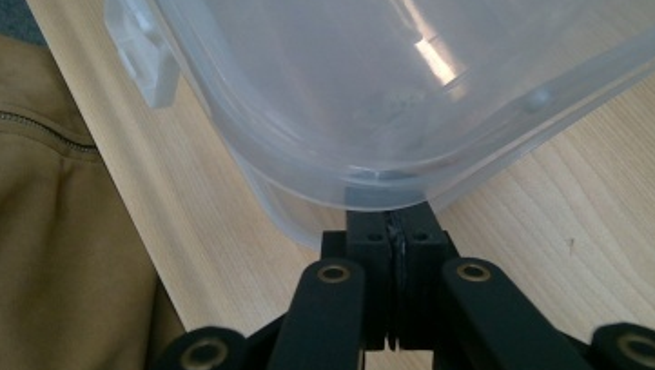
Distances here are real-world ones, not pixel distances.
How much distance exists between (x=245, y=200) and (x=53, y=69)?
7.15 inches

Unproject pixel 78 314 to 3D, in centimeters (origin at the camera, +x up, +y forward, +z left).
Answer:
(-7.6, 23.8, 14.5)

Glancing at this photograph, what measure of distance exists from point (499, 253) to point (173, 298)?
19.7 cm

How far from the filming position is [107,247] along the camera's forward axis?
0.260 metres

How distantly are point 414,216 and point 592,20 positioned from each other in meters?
0.248

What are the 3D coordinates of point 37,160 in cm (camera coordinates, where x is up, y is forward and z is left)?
(1.5, 24.4, 17.4)

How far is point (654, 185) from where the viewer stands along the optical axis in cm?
22.3

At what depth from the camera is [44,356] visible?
219 mm

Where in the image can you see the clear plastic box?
[436, 62]

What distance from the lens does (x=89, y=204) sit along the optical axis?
270mm

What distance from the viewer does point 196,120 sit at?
0.268 meters

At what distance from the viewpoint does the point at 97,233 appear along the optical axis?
0.861 feet

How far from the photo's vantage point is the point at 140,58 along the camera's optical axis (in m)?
0.215

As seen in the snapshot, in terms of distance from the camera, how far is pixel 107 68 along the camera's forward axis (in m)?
0.285

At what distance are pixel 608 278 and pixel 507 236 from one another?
0.060 meters

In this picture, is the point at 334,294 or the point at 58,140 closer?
the point at 334,294

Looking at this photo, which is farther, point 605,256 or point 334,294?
point 605,256

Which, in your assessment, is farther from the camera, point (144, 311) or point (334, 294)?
point (144, 311)
